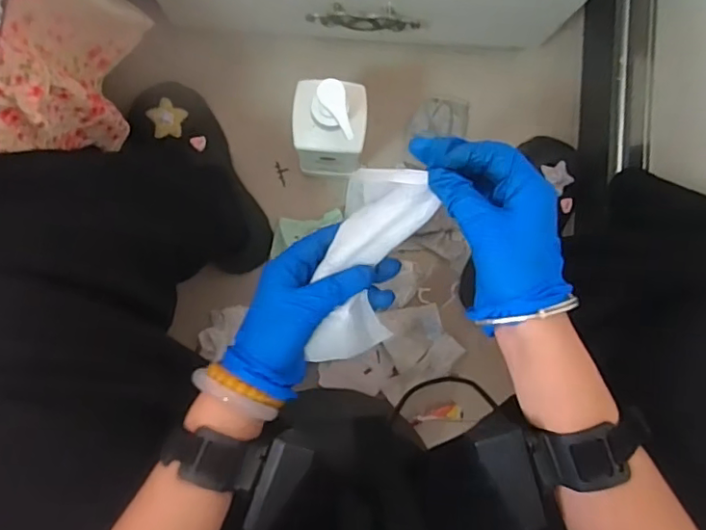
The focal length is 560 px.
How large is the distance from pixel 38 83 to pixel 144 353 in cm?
26.8

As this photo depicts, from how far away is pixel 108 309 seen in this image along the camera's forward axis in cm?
45.1

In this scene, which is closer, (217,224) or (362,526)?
(362,526)

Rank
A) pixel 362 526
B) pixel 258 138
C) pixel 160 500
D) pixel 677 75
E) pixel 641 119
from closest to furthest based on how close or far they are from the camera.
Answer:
pixel 160 500, pixel 362 526, pixel 677 75, pixel 641 119, pixel 258 138

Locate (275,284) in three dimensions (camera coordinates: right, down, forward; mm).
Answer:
(-55, 14, 399)

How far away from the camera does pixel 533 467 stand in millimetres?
343

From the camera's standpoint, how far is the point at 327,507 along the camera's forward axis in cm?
47.5

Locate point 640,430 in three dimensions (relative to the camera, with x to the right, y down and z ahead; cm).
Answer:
(16.9, 9.7, 32.5)

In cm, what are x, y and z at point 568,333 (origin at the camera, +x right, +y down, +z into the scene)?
(12.9, 4.1, 33.1)

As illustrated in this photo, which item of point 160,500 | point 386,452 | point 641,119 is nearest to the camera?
point 160,500

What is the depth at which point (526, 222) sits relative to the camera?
13.34 inches

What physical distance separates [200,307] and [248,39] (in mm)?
375

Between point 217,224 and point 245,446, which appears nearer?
point 245,446

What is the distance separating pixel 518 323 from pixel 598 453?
87 millimetres

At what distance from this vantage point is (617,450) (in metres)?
0.324

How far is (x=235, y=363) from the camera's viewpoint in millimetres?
383

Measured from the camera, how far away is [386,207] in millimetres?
382

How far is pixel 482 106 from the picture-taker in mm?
856

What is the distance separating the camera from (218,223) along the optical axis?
709mm

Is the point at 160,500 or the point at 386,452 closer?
the point at 160,500

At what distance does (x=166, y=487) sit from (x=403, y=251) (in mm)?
513

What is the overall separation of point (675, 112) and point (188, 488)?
647mm

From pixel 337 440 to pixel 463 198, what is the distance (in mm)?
313
